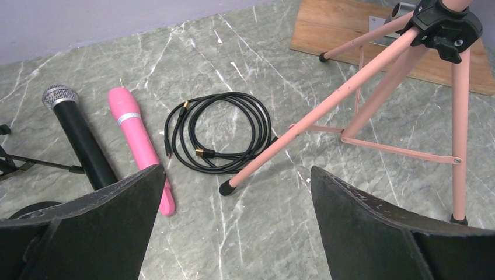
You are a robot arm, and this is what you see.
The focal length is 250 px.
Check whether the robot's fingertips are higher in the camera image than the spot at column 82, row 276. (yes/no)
yes
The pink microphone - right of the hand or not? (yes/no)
no
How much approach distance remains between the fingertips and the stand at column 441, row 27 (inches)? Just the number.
5
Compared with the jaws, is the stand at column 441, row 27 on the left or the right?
right
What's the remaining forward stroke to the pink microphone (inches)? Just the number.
9
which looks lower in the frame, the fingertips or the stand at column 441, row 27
the fingertips
